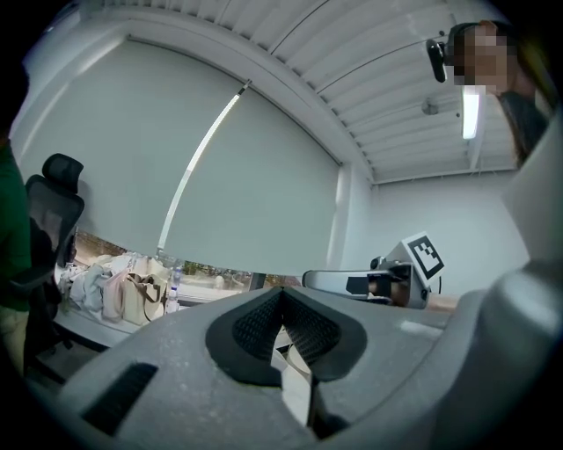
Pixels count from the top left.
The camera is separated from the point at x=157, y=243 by 66.2 cm.
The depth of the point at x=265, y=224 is 115.0 cm.
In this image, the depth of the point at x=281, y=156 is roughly 128.3 cm.
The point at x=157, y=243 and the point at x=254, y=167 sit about 93.6 cm from each other.
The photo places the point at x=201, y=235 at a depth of 84.1 cm.
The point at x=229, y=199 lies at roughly 96.5 cm from the camera.
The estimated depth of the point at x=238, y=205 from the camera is 101.1 cm.
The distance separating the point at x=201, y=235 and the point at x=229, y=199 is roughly 32.7 cm.
